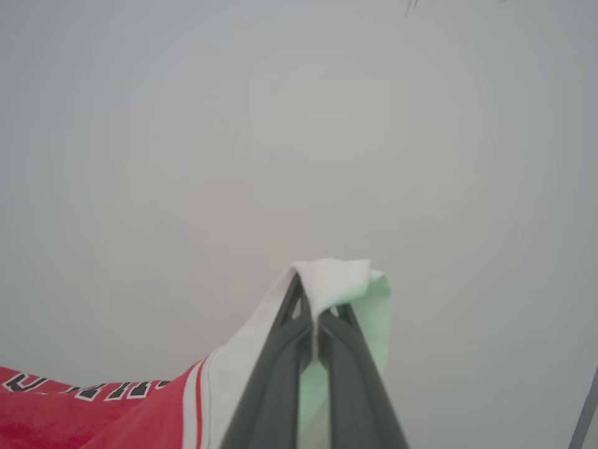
Prompt: What's farther from the viewpoint: the point at (203, 23) or the point at (32, 171)?
Response: the point at (32, 171)

Prompt: Find the distance between the point at (501, 27) and the camera. (Unit: millimetres) A rough figure will do.
Response: approx. 359 mm

Prompt: Roughly how far is the point at (32, 171) from the point at (241, 163) in the actual scene, in millimetres? A rough figure will do.
Response: approx. 355 mm

Prompt: Judging by depth only, is the point at (105, 231) nearer to the viewer than the point at (572, 295)? Write 1 for yes and 0 for no.
Response: 0

Prompt: From this vantage point, how far off is the point at (507, 212), in millimetres? A rough figure will do.
Response: approx. 388 mm

Prompt: depth from camera for the point at (241, 163)
(Unit: millimetres) A rough figure will do.
Response: approx. 435 mm

Prompt: Please estimate how far the point at (105, 231) lies from the point at (507, 212). (Unit: millimetres) A rough figure will do.
Response: approx. 590 mm

Prompt: Estimate, in the real 3D scene, the distance from the point at (203, 23) to the point at (501, 27). (Unit: millimetres) A rough figure will do.
Response: approx. 381 mm

